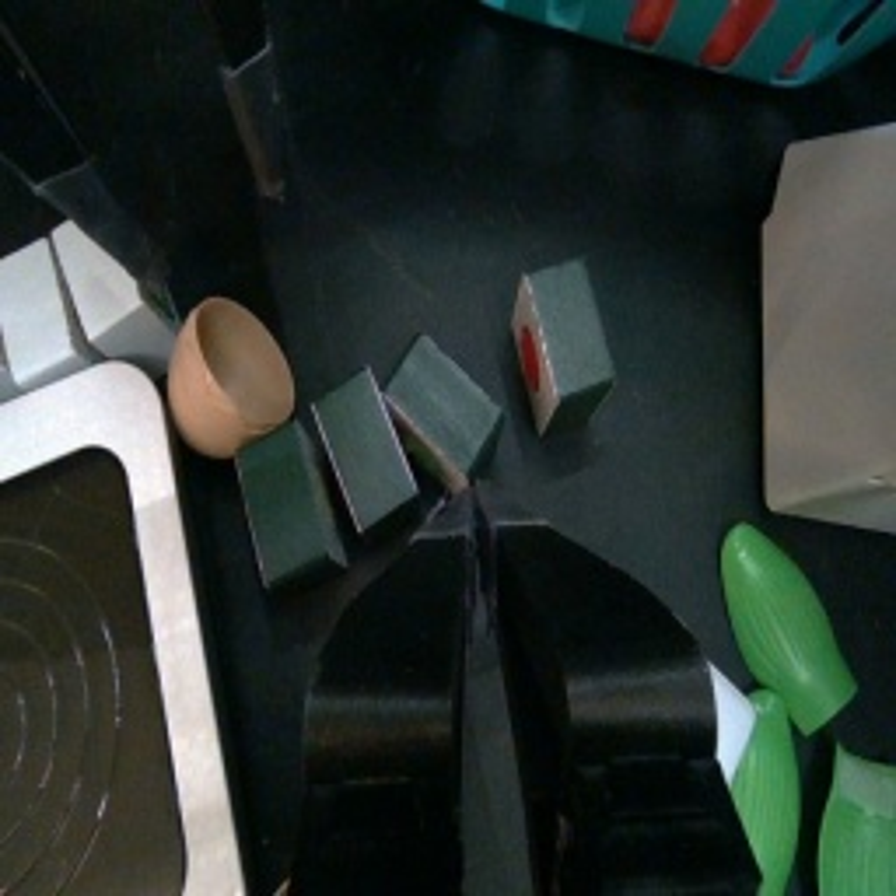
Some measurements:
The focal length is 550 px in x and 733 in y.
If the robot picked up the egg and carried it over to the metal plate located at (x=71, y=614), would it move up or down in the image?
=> down
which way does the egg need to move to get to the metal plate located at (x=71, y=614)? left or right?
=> left
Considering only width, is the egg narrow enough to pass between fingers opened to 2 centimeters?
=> no
